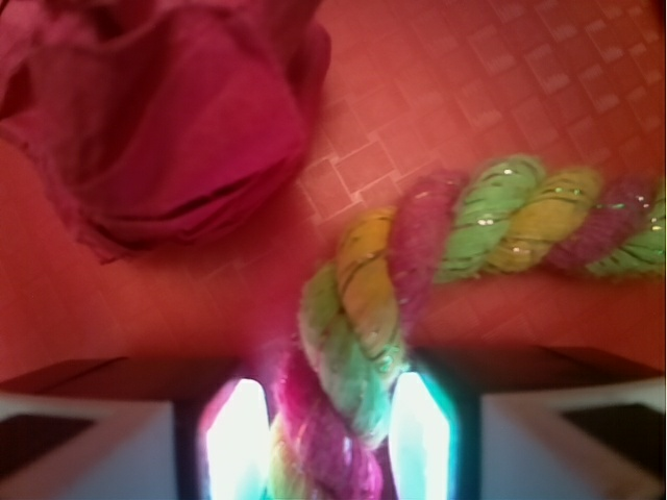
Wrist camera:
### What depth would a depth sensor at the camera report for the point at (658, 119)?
Somewhere near 0.079 m.

